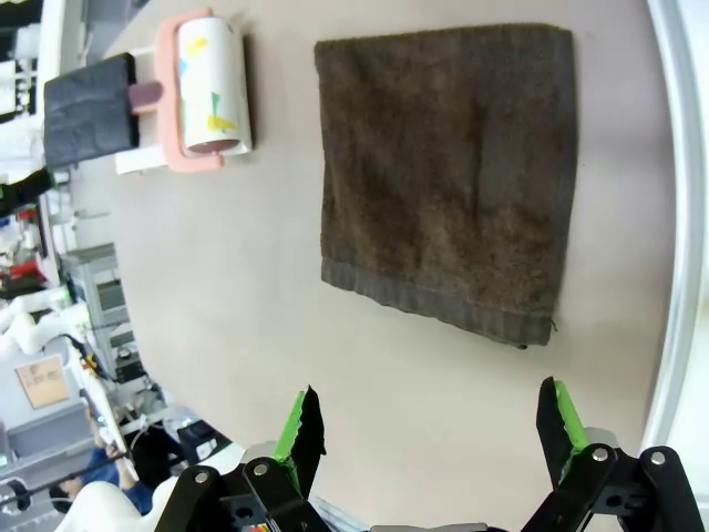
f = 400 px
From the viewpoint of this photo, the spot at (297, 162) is 28.0 cm away.
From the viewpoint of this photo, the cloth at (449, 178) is 19.7 cm away.
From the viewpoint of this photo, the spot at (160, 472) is 183.5 cm away.
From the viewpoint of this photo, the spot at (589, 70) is 14.2 cm away.
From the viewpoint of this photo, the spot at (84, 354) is 186.2 cm away.
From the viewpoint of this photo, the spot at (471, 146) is 18.5 cm away.
